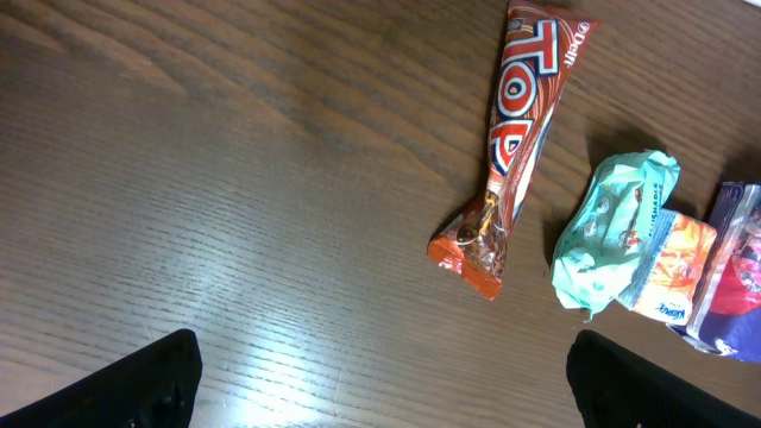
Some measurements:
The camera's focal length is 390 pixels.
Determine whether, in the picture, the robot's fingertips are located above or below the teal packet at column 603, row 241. below
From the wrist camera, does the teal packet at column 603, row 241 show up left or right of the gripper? right
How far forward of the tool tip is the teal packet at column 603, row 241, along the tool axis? ~0.139 meters
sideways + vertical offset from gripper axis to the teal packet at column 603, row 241 right by 0.139 meters / down by 0.049 meters
